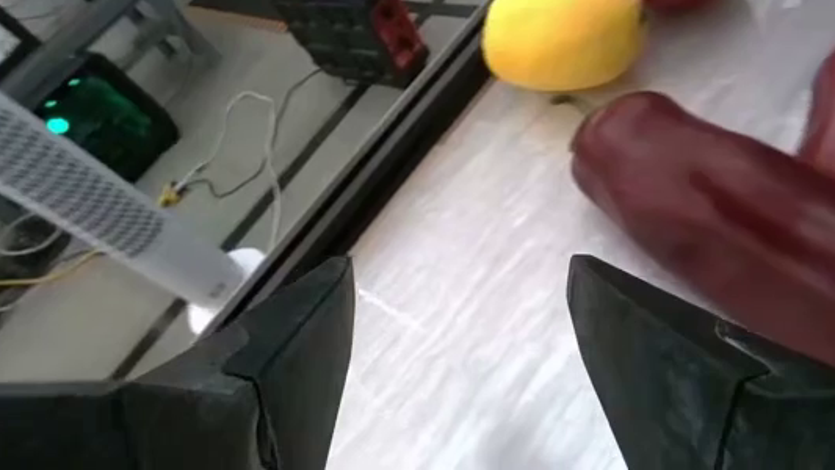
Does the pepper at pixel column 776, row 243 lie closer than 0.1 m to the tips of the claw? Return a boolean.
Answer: True
